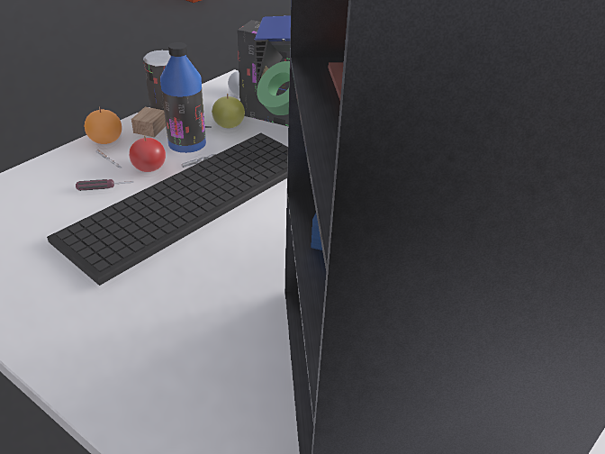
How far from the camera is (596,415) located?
0.48 metres

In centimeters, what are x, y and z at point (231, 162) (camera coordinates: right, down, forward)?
(-12.3, -11.2, 103.9)

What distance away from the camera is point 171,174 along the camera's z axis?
103.4 centimetres

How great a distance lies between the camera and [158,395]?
68.6 cm

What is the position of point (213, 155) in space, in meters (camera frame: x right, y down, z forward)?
(-0.160, -0.129, 1.077)

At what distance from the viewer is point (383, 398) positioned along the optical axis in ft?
1.44

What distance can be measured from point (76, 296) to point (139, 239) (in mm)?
121

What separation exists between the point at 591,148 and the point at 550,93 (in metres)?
0.05

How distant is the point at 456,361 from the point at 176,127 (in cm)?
77.0

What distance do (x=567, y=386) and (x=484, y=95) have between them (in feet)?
0.91

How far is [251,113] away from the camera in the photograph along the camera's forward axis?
1194 millimetres

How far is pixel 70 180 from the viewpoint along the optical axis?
1.01 meters

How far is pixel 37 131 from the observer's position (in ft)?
8.04

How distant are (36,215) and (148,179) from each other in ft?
0.60

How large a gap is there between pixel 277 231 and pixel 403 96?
25.55 inches

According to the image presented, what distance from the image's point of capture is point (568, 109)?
29.5cm

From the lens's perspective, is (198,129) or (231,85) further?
(231,85)

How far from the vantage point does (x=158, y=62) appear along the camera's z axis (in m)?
1.10

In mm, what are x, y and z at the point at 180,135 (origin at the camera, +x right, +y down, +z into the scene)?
(-217, -163, 1067)
